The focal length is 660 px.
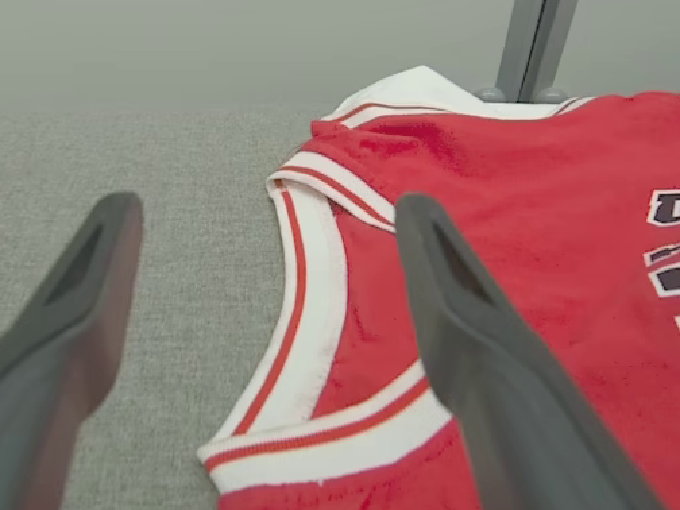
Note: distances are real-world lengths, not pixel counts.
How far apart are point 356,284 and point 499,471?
17.7 cm

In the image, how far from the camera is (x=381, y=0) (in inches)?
24.61

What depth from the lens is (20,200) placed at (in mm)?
282

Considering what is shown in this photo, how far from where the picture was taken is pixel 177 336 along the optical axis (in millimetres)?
225

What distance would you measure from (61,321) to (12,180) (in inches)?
9.90

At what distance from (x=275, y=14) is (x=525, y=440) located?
0.61 meters

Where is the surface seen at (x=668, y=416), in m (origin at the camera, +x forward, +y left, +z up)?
(0.208, -0.096, -0.047)

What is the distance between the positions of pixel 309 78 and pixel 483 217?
0.44 metres

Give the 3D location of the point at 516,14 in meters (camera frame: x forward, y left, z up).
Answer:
(0.653, -0.177, 0.242)

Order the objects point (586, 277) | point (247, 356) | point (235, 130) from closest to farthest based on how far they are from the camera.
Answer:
1. point (247, 356)
2. point (586, 277)
3. point (235, 130)

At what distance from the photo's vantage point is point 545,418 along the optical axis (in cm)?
7.1

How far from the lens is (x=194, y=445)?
0.20 meters

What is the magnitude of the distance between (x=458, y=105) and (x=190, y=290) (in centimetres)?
17.4

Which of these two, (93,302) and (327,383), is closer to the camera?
(93,302)

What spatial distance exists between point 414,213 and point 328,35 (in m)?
0.58

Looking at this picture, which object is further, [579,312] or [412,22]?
[412,22]

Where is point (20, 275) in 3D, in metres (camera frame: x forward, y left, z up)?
(0.242, 0.120, -0.008)

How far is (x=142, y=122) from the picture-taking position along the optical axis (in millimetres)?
350

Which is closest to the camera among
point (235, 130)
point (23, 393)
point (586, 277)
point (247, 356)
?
point (23, 393)

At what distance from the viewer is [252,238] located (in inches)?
10.61

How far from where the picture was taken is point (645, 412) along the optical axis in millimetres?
209

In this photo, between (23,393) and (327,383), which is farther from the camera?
(327,383)

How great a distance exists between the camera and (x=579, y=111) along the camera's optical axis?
0.33 m
